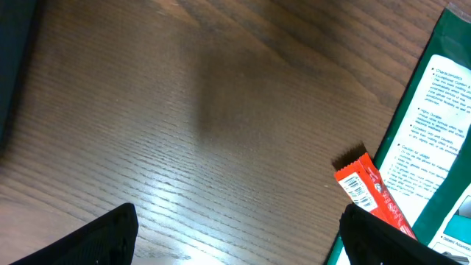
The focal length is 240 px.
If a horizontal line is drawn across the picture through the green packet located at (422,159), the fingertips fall below it.
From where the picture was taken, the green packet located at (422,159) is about 7.7 in away.
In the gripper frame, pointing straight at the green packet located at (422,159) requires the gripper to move down.
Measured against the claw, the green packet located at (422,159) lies right.
